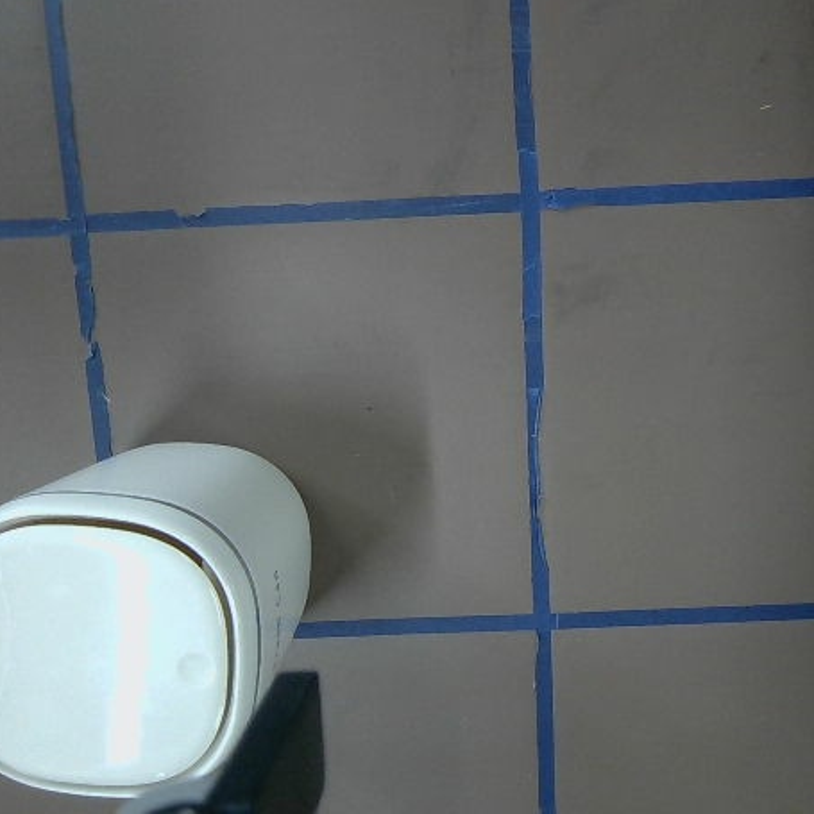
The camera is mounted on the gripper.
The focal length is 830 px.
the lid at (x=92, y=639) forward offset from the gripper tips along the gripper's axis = 17.3 cm
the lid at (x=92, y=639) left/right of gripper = left
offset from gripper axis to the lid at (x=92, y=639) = 18.2 cm to the left, 6.2 cm down
